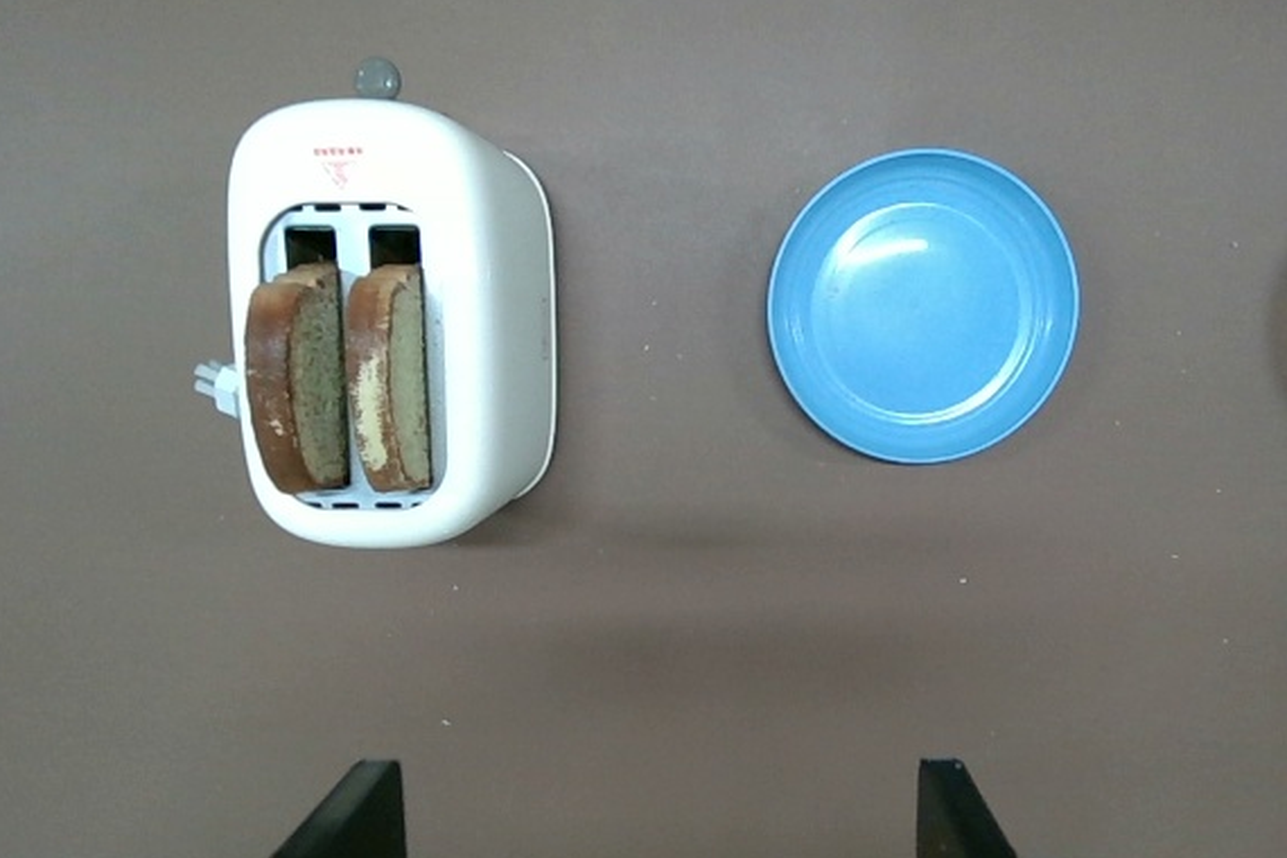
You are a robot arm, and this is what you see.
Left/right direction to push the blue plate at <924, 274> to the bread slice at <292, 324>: left.
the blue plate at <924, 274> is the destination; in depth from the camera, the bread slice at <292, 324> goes farther
